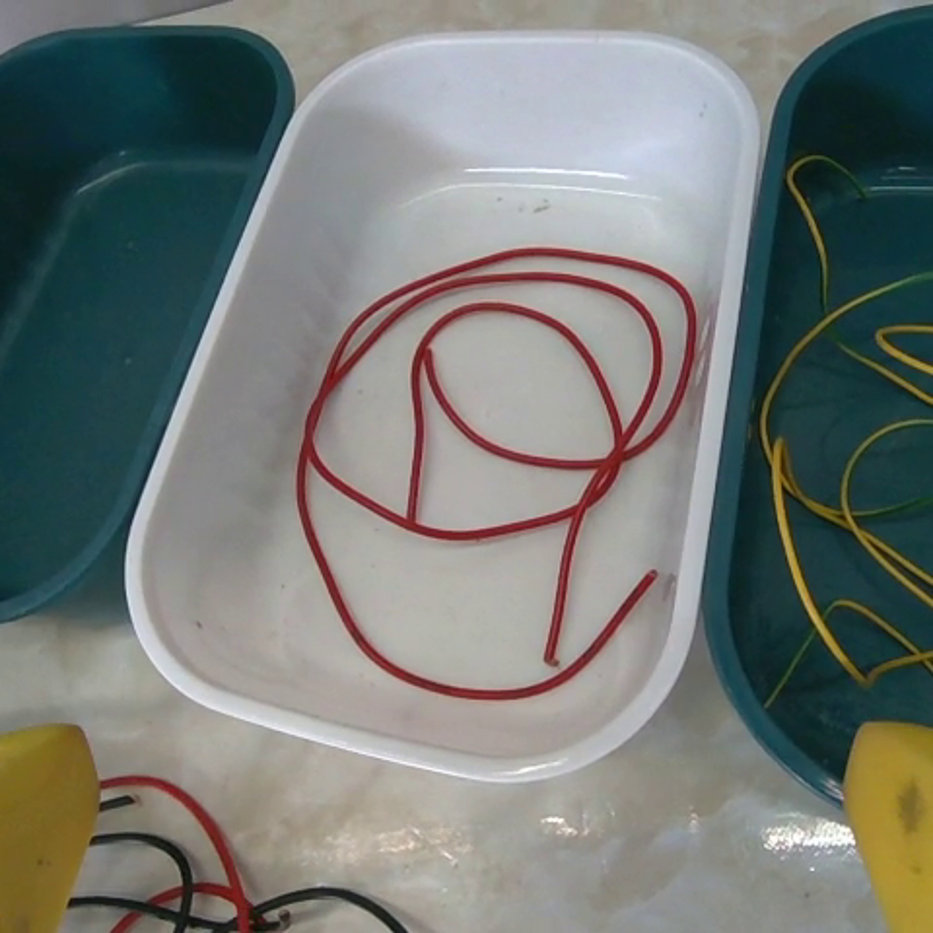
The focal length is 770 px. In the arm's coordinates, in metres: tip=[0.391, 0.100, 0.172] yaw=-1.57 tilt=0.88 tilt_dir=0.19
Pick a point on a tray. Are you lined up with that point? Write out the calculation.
Tray: pixel (486, 156)
Spot straight below the gripper: (560, 784)
Gap right in the picture ≈ -0.022 m
Gap up in the picture ≈ 0.243 m
Picture right, in the arm's axes = (cos(yaw), sin(yaw)) = (cos(-1.57), sin(-1.57)) = (0.001, -1.000)
Picture up, in the arm's axes = (-sin(yaw), cos(yaw)) = (1.000, 0.001)
Move = gap right × picture right + gap up × picture up = -0.022 × (0.001, -1.000) + 0.243 × (1.000, 0.001) = (0.243, 0.022) m
Target = tip + move = (0.391, 0.100) + (0.243, 0.022) = (0.634, 0.122) m
Length of the move = √(0.243² + 0.022²) = 0.244 m
Lined up (within 0.02 m)? 0.244 ≥ 0.02, so no
